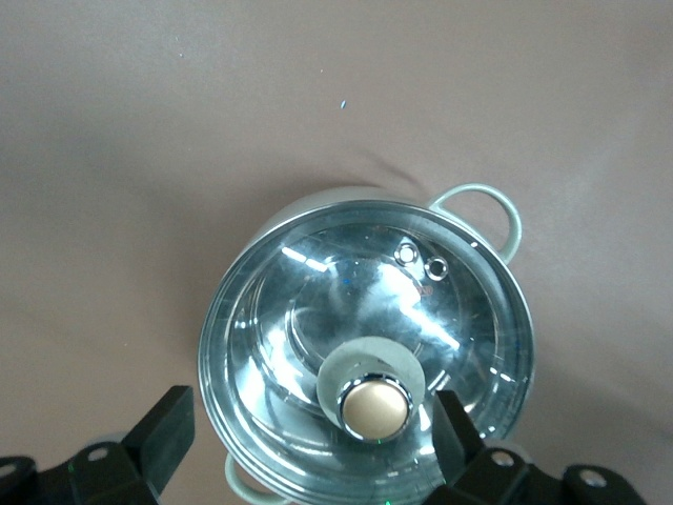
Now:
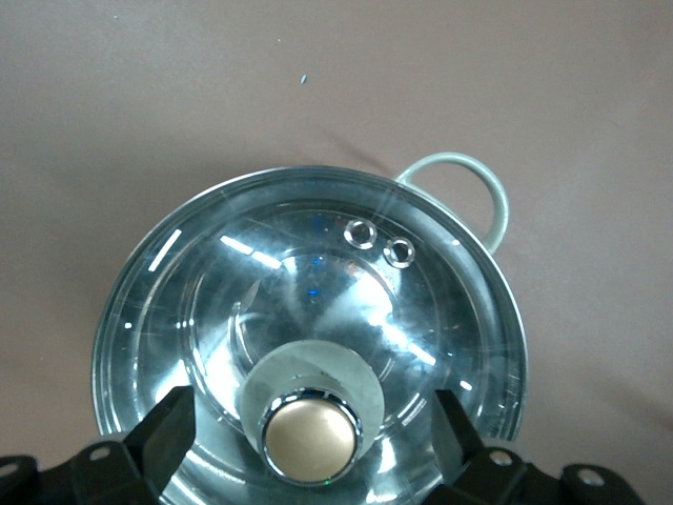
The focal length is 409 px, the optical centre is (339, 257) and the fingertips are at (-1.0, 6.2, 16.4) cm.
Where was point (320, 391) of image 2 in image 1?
[379, 375]
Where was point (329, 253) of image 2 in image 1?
[367, 257]
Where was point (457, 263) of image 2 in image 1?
[480, 272]
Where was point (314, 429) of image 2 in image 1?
[378, 402]
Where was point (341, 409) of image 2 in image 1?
[396, 387]
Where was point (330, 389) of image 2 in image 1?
[386, 373]
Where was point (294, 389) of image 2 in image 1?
[361, 374]
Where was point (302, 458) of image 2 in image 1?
[370, 423]
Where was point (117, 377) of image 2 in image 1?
[213, 369]
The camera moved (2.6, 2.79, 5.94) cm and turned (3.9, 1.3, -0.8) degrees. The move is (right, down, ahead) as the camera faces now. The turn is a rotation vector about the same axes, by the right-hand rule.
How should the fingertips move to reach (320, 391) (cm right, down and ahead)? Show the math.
In image 1: (379, 375)
Lens distortion: small
With the camera's turn undone = (379, 375) rotated by (-3.9, -1.3, 0.8) degrees = (369, 406)
Disparity in x = 369 − 320 = 49 px
Pixels from centre = 369 − 339 = 30 px
Depth = (focal length × move right − pixels from centre × move ahead) / disparity = (409 × 2.6 − 30 × 5.94) / 49 = (1063.4 − 178.2) / 49 = 885.2 / 49 = 18.1 cm
Right of the camera = (x − centre x) × depth / focal length = (320 − 339) × 18.1 / 409 = -0.8 cm
Down from the camera = (y − centre y) × depth / focal length = (391 − 257) × 18.1 / 409 = 5.9 cm
Offset = (right, down, depth) − fingertips = (-0.8, 5.9, 18.1) − (-1.0, 6.2, 16.4) = (0.2, -0.3, 1.7) cm
Is that point where the fingertips would close? no
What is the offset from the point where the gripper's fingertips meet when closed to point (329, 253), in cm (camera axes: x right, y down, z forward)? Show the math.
In image 1: (367, 257)
Lens distortion: small
With the camera's turn undone = (367, 257) rotated by (-3.9, -1.3, 0.8) degrees = (358, 285)
Disparity in y = 285 − 253 = 32 px
Pixels from centre = 285 − 257 = 28 px
Depth = (focal length × move down − pixels from centre × move ahead) / disparity = (409 × 2.79 − 28 × 5.94) / 32 = (1141.11 − 166.32) / 32 = 974.79 / 32 = 30.5 cm
Right of the camera = (x − centre x) × depth / focal length = (329 − 339) × 30.5 / 409 = -0.7 cm
Down from the camera = (y − centre y) × depth / focal length = (253 − 257) × 30.5 / 409 = -0.3 cm
Offset = (right, down, depth) − fingertips = (-0.7, -0.3, 30.5) − (-1.0, 6.2, 16.4) = (0.3, -6.5, 14.1) cm
Is that point where the fingertips would close? no
